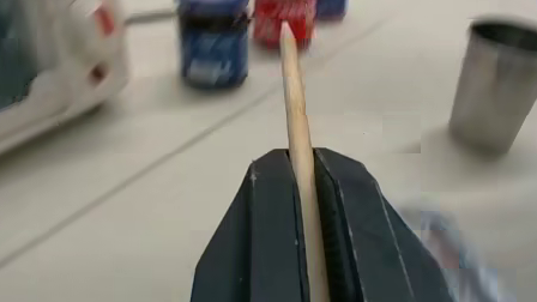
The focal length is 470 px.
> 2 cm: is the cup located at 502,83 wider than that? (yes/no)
Yes
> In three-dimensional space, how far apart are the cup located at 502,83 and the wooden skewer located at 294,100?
The segment joining the cup located at 502,83 and the wooden skewer located at 294,100 has a length of 25.5 cm.
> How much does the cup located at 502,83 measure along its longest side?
Judging from the image, the cup located at 502,83 is about 9.6 cm long.
